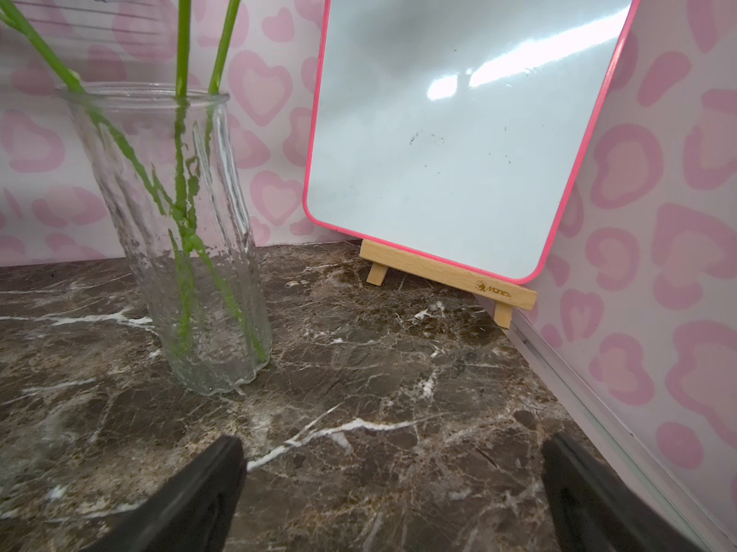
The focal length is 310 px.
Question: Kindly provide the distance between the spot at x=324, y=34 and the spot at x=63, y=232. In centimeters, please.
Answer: approx. 42 cm

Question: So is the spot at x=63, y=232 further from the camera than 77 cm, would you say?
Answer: no

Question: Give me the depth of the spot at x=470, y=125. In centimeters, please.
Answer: approx. 31 cm

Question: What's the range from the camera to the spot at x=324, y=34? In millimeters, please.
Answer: approx. 345 mm

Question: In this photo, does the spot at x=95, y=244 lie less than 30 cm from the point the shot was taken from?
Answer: no

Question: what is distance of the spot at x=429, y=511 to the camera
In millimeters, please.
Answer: approx. 188 mm

